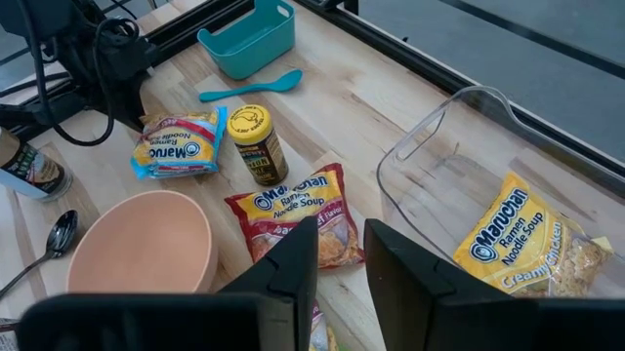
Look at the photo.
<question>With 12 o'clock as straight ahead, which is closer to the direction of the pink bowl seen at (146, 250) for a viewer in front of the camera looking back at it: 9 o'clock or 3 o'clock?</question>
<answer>3 o'clock</answer>
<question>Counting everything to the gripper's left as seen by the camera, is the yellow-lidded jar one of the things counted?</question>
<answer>yes</answer>
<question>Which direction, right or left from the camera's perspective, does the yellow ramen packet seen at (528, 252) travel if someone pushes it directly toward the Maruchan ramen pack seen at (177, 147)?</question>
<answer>left</answer>
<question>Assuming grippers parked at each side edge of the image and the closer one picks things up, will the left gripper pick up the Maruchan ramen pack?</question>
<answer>yes</answer>
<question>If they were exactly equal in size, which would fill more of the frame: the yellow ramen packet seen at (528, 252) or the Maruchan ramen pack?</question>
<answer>the yellow ramen packet</answer>
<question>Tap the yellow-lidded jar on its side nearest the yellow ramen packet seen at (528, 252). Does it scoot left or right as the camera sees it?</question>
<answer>left</answer>
